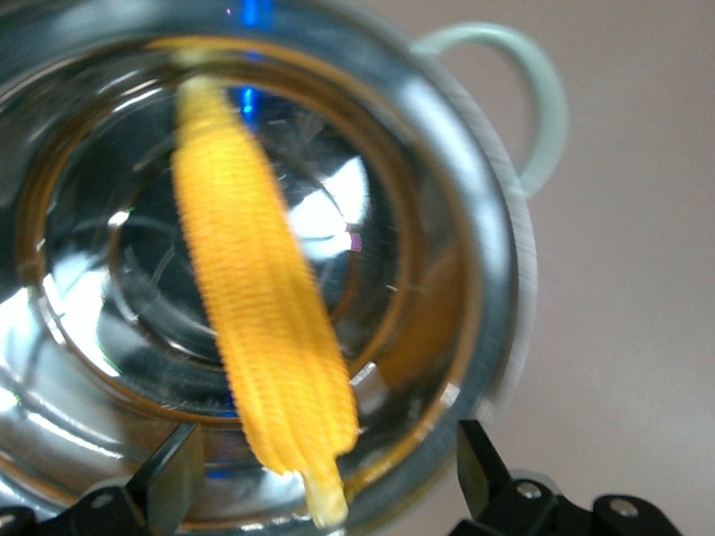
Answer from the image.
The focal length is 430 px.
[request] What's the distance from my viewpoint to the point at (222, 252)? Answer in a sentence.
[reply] I'd estimate 18.6 cm.
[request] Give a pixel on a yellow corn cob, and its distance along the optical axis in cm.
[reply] (263, 302), 18.7 cm
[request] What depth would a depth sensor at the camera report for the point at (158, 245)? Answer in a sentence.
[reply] It's roughly 24.8 cm from the lens.
